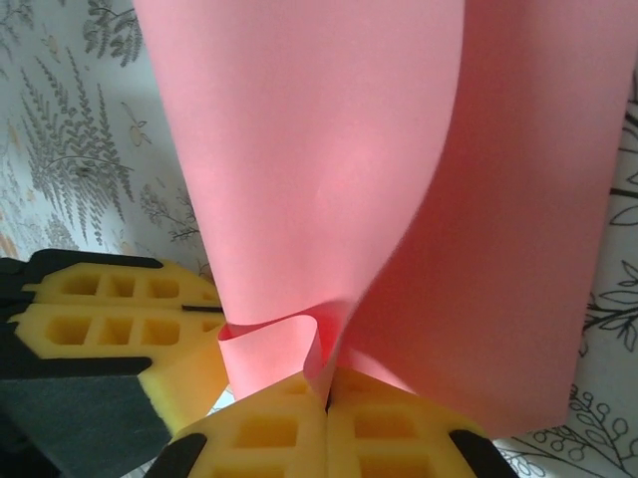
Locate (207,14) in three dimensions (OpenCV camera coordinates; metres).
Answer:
(-0.023, -0.045, 0.077)

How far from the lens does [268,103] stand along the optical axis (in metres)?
0.08

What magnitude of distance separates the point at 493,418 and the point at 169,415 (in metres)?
0.09

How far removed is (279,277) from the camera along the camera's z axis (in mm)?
95

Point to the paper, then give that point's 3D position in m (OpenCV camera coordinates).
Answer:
(329, 169), at (0.002, -0.014, 0.082)

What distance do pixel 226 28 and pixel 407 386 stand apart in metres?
0.09

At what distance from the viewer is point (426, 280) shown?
7.9 centimetres

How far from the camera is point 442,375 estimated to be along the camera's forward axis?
8.5cm

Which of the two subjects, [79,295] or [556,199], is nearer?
[556,199]

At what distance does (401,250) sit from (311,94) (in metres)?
0.04

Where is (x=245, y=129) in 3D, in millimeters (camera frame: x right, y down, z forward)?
(-16, -23, 84)

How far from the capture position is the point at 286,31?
0.236ft

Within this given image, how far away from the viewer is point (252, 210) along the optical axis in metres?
0.09

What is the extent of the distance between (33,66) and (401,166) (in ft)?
0.72

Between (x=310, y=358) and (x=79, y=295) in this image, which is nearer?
(x=310, y=358)

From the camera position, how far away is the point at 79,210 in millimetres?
222

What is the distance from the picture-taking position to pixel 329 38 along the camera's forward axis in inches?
2.78
